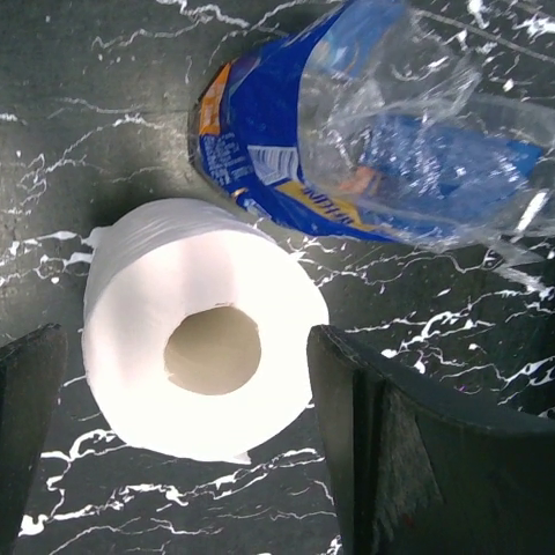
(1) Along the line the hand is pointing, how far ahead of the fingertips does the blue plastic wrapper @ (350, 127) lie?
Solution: 2.2 in in the pointing direction.
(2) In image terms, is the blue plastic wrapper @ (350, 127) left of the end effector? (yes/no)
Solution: No
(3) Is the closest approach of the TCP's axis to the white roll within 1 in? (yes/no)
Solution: No
